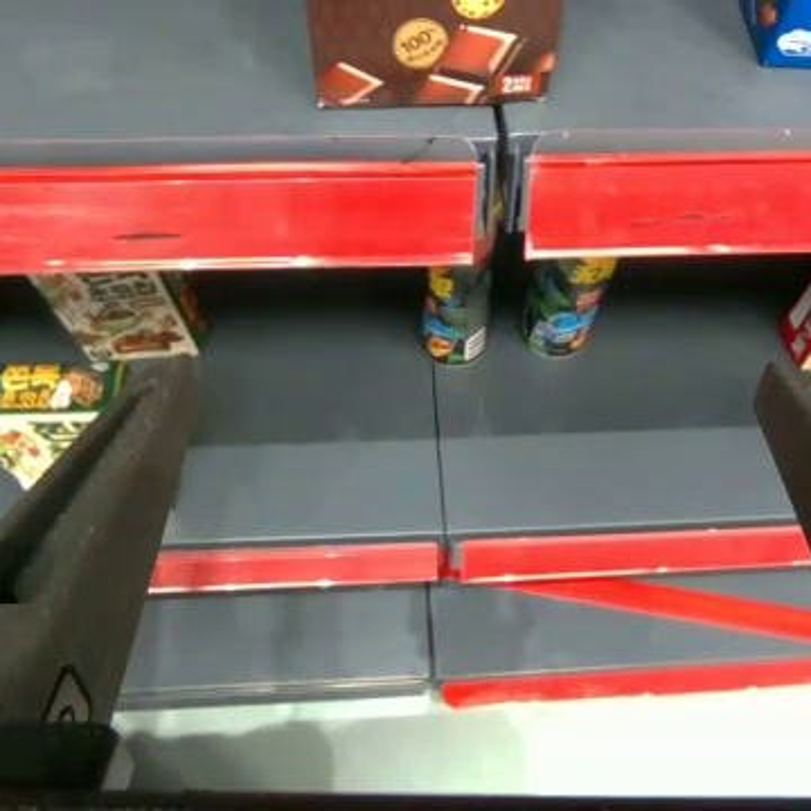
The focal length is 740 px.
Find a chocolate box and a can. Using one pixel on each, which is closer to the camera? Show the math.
Chocolate box: pixel (404, 52), depth ≈ 26.8 cm
Can: pixel (571, 280), depth ≈ 60.3 cm
Depths: 26.8 < 60.3
Closer to the camera: chocolate box
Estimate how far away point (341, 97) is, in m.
0.28
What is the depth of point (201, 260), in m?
0.29
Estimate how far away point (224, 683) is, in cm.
88.7
